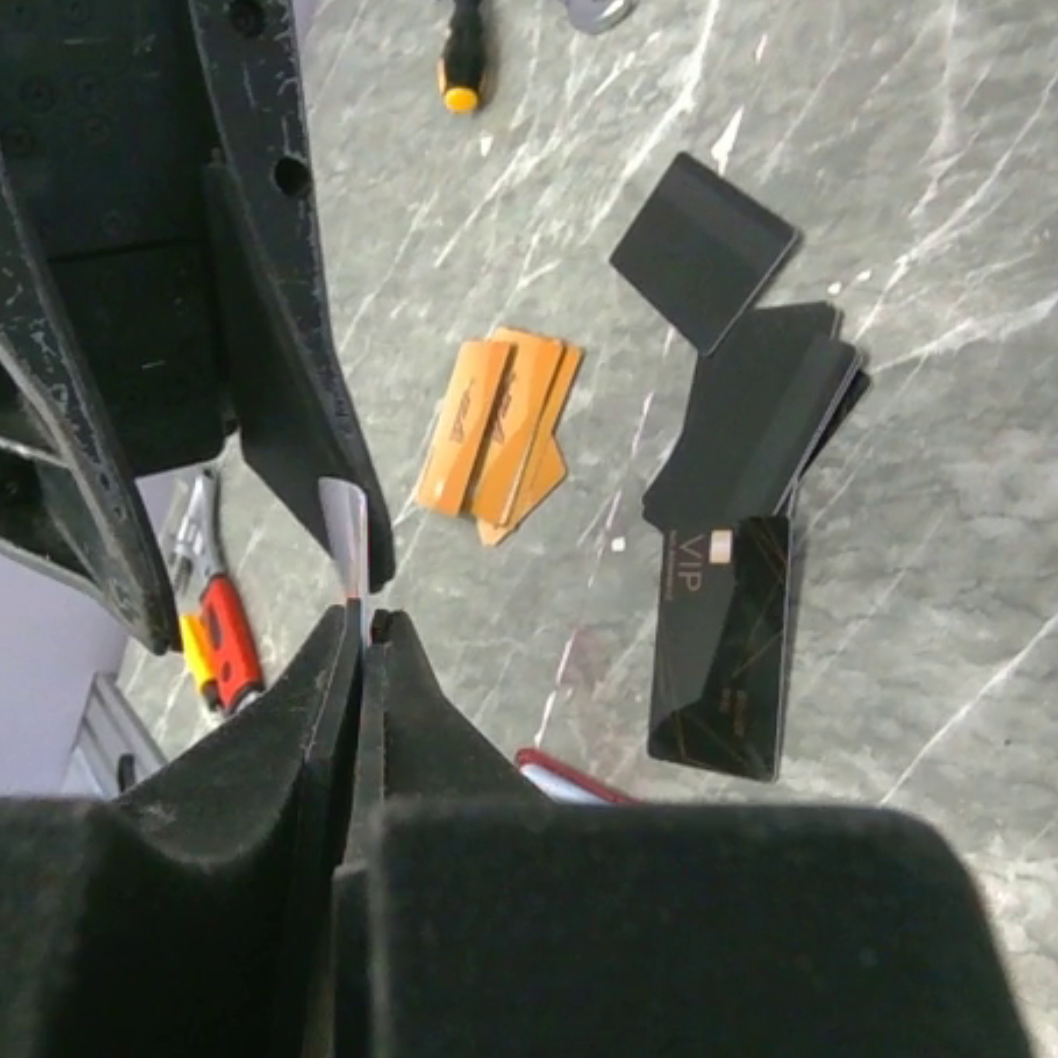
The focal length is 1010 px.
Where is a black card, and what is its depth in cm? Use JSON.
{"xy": [701, 254], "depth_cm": 39.1}
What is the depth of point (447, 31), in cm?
61.1
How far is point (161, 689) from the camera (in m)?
0.757
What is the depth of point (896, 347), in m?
0.314
